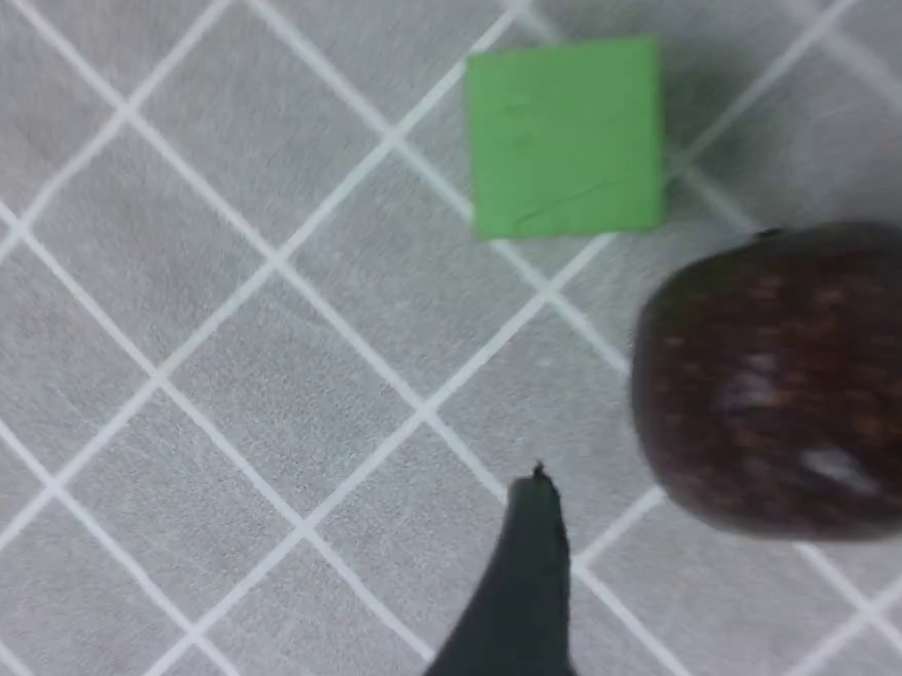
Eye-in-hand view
To grasp the green block, the gripper must open about 0.035 m.
Measured from the camera, the farther of the green block and the maroon fruit is the green block.
The distance of the maroon fruit near (825, 384) from the green block near (565, 137) is about 0.062 m.
